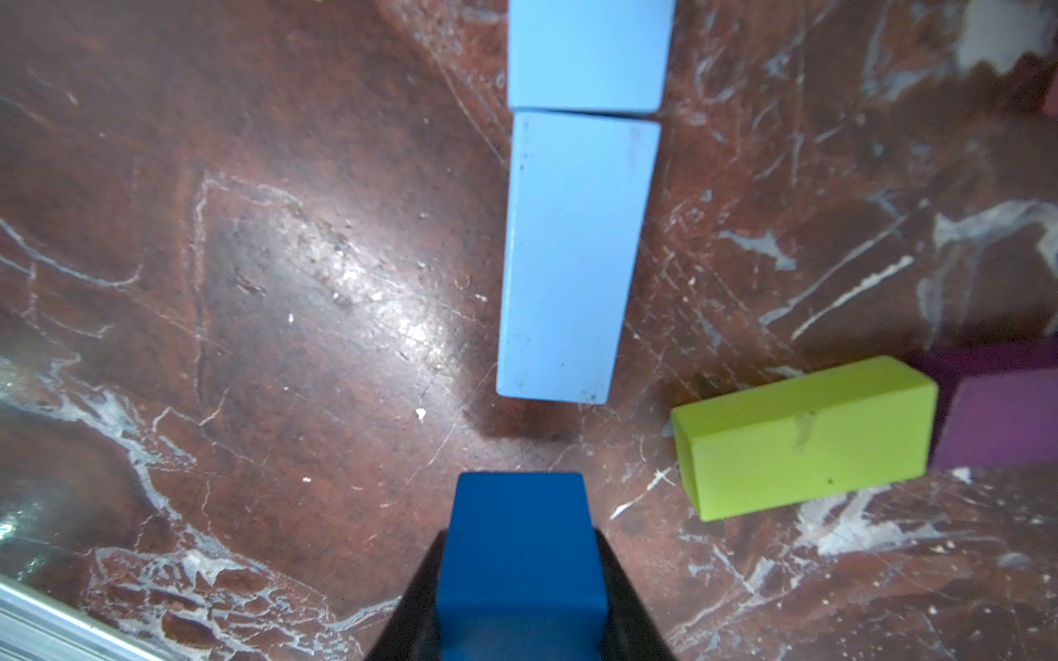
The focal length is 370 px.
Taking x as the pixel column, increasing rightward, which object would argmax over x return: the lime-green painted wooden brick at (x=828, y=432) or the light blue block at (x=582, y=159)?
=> the lime-green painted wooden brick
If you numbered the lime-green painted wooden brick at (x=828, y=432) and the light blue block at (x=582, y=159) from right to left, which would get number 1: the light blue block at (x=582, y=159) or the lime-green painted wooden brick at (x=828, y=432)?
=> the lime-green painted wooden brick
